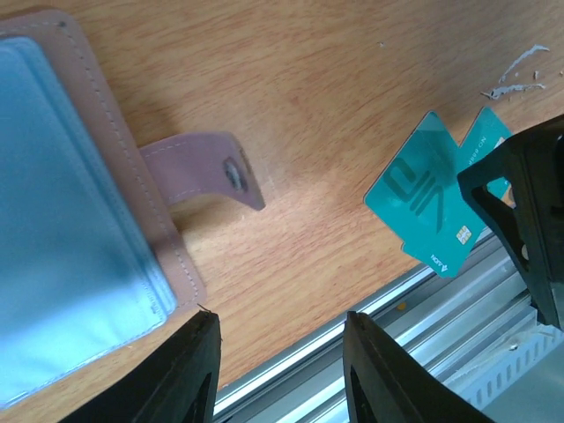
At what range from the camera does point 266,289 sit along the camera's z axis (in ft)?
0.494

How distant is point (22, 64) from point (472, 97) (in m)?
0.180

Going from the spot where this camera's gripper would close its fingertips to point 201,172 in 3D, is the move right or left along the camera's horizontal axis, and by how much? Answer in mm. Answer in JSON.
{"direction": "left", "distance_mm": 25}

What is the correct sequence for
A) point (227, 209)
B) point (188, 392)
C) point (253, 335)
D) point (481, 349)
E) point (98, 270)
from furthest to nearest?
point (481, 349)
point (253, 335)
point (227, 209)
point (98, 270)
point (188, 392)

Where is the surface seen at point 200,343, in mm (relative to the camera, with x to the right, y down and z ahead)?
(-19, 32, 81)

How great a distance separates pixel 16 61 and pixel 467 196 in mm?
174

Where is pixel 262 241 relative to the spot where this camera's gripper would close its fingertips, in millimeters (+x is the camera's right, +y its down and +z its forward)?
(-8, -20, 47)

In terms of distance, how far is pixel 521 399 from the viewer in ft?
0.963

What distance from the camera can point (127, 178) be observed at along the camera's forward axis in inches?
4.21

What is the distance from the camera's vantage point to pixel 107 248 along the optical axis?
107 millimetres

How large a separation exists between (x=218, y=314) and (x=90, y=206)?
0.069 m

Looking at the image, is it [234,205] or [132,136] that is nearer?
[132,136]

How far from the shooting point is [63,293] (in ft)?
0.342

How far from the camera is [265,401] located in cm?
19.0

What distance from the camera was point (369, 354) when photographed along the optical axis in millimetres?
74

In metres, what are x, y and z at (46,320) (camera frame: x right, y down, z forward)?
(-0.071, 0.034, 0.104)

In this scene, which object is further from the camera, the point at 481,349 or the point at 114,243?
the point at 481,349

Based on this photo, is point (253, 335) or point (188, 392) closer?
point (188, 392)

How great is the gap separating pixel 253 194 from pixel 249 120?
46 millimetres

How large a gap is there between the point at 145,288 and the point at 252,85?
7.9 centimetres

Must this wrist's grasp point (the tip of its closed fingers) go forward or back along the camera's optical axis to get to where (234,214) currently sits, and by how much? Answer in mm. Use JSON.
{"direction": "forward", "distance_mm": 37}

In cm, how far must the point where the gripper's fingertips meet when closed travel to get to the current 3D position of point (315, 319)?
7.8

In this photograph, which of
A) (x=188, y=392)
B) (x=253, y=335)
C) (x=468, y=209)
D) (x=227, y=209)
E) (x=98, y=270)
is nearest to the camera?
(x=188, y=392)

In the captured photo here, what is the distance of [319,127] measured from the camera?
137 mm

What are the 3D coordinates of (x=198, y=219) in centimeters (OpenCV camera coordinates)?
(-3.0, 0.4, 12.7)

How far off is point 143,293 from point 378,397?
81mm

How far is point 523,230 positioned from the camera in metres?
0.104
